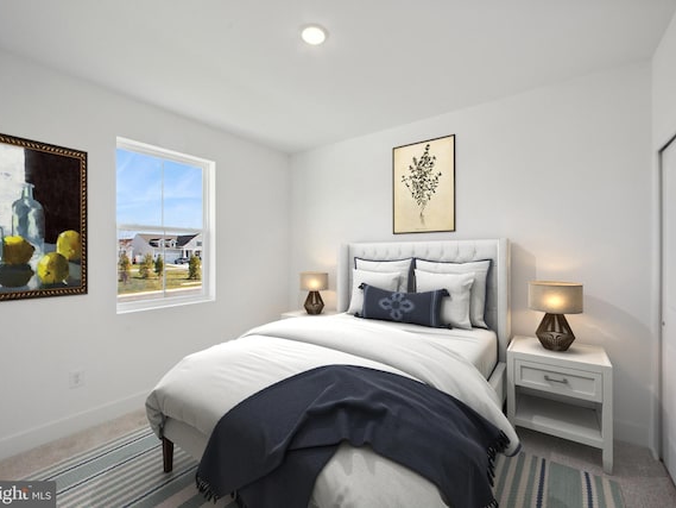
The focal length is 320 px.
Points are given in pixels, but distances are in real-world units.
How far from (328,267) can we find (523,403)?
232 centimetres

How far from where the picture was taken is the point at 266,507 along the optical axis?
3.75 feet

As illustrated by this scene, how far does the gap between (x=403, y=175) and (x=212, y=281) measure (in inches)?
87.7

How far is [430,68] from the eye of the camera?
2.20 metres

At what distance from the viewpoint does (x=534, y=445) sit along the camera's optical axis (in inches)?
81.4

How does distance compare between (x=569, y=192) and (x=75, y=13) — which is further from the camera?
(x=569, y=192)

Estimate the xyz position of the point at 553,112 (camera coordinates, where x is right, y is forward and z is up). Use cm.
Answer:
(163, 238, 107)

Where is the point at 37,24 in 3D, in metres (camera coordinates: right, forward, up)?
(-1.67, 1.90, 1.28)

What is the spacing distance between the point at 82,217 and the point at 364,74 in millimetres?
2295

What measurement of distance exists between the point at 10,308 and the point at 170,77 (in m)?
1.86

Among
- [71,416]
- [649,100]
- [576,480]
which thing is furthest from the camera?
[71,416]

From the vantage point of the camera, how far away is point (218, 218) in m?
3.39

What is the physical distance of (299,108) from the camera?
2.86 metres

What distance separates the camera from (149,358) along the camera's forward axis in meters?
2.86

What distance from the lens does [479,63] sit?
213 centimetres

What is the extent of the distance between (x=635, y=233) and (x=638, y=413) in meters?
1.21

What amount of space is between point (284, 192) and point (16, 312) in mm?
2647

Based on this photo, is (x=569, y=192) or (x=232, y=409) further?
(x=569, y=192)

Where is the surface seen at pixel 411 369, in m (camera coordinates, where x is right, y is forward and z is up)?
(0.37, 1.60, -0.58)

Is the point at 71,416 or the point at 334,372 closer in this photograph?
the point at 334,372

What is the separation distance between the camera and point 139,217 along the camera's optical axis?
293 centimetres

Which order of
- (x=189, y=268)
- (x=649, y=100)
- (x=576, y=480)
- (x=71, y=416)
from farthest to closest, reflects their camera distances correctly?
(x=189, y=268) → (x=71, y=416) → (x=649, y=100) → (x=576, y=480)

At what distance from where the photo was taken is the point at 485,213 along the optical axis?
2713 mm
